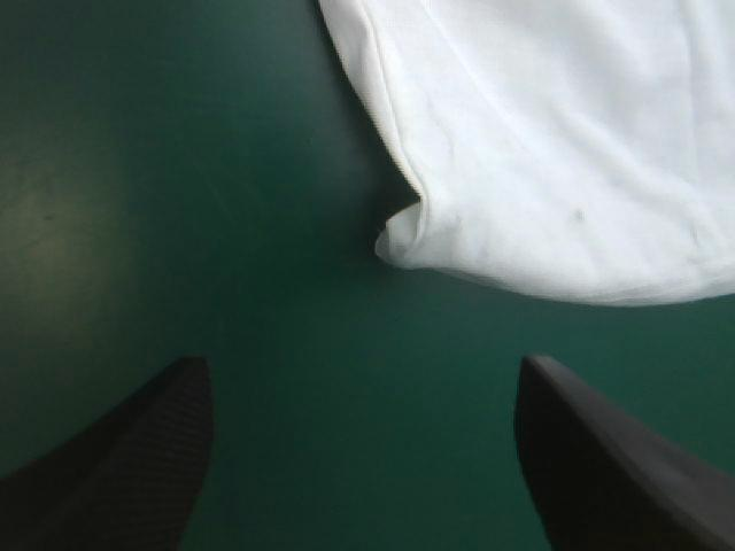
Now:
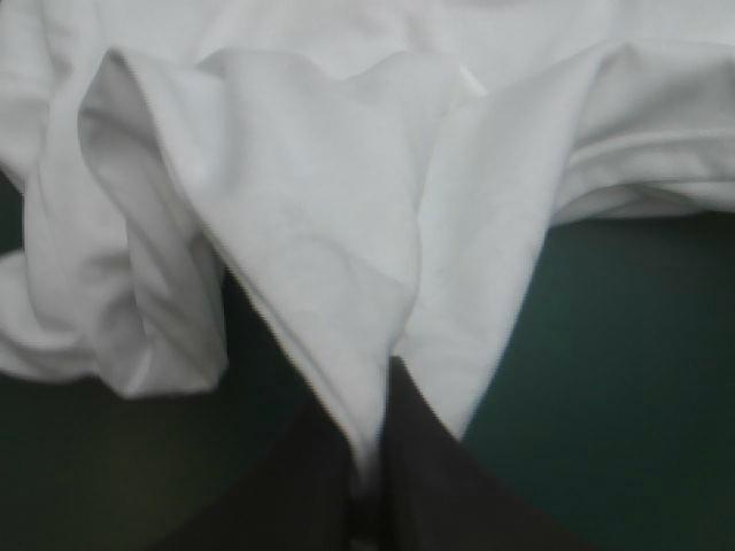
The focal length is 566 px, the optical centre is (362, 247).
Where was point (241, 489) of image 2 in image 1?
on the gripper
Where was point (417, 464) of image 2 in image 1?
on the gripper
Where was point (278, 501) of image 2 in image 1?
on the gripper
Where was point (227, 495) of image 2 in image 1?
on the gripper
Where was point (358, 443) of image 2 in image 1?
moved
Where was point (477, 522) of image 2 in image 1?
on the gripper
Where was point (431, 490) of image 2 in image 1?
on the gripper
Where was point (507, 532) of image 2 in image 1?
on the gripper
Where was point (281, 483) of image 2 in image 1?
on the gripper
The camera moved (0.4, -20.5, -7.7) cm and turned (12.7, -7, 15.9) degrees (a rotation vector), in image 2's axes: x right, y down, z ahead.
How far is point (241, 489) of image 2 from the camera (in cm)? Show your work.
Same point in image 1: it moves with the camera, so can't triangulate
Estimated depth ≈ 7.1 cm
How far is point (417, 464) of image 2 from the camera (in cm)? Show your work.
Same point in image 1: it moves with the camera, so can't triangulate
Estimated depth ≈ 7.7 cm
